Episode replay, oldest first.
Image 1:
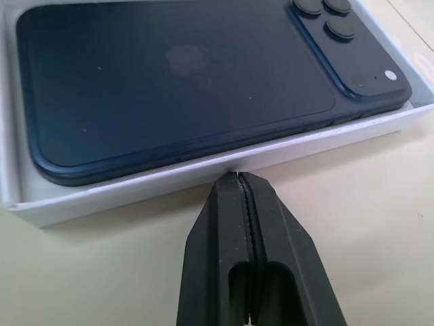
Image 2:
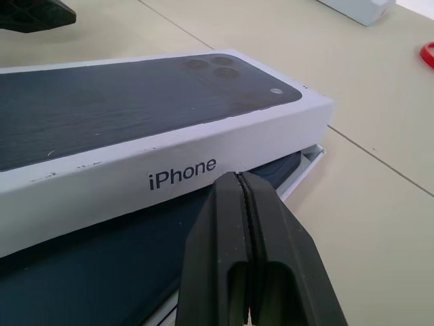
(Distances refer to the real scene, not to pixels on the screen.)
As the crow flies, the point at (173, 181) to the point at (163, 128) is 2.1cm.
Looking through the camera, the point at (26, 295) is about 8.6cm away.
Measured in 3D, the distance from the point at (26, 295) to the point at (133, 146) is 6.0cm.
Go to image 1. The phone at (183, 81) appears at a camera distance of 10.1cm.
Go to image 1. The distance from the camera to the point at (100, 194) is 8.2cm.
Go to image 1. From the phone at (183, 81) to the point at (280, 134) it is 4.2cm.
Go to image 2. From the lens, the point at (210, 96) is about 13.7cm away.
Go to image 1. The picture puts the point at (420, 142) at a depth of 14.9cm.
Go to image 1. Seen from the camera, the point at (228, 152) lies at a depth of 9.3cm.
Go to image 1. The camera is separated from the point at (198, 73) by 10.4cm.
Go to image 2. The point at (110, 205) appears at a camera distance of 9.6cm.
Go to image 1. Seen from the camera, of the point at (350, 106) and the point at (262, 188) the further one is the point at (350, 106).
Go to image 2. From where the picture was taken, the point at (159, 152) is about 9.6cm away.
